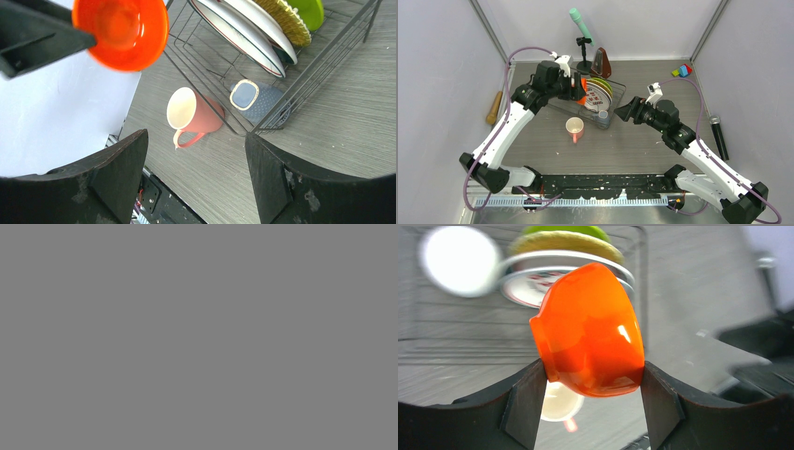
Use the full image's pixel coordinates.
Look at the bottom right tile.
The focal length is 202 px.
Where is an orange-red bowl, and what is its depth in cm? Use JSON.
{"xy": [592, 331], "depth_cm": 12.0}
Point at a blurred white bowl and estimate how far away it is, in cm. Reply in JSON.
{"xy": [458, 267], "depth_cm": 32.4}
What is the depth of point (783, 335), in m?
0.255
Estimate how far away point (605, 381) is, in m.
0.126
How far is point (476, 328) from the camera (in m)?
0.378
